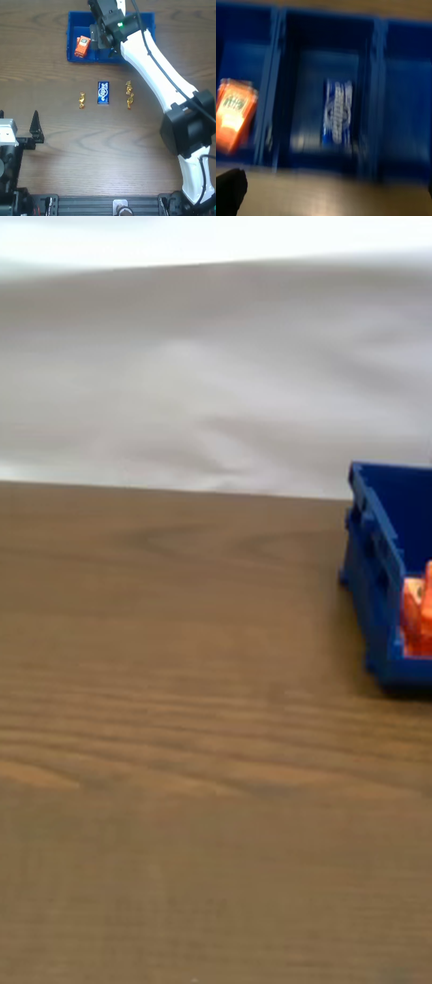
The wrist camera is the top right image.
lateral correction for the blue-wrapped candy seen at (338, 111) (inches; positive means right): -0.2
range to the blue-wrapped candy seen at (338, 111) (inches): 8.9
